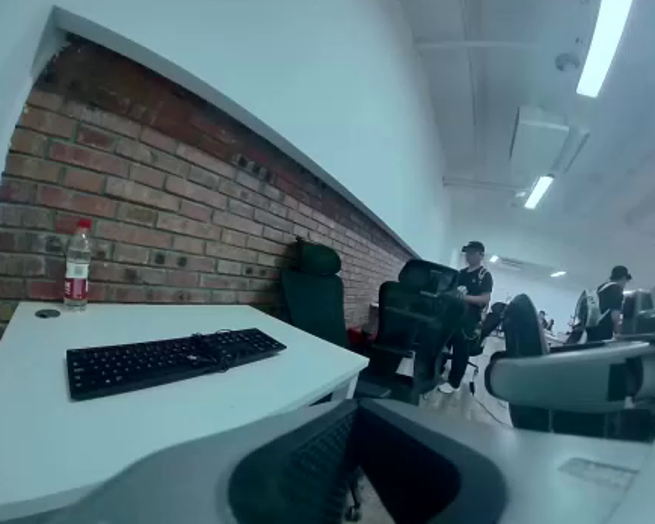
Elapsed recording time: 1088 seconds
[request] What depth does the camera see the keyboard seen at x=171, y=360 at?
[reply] about 35 cm
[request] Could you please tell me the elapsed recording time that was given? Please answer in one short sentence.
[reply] The elapsed recording time is 1088 seconds.
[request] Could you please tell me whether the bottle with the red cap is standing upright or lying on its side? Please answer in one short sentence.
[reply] The bottle is standing upright.
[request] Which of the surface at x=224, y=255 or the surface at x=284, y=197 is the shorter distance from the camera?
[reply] the surface at x=224, y=255
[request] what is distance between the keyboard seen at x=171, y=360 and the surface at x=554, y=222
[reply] about 511 cm
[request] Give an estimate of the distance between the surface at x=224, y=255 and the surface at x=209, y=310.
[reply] about 22 cm
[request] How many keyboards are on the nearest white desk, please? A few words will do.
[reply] One keyboard
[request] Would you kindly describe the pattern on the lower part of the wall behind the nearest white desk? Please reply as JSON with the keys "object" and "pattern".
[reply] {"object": "wall", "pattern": "rows of reddish-brown bricks"}
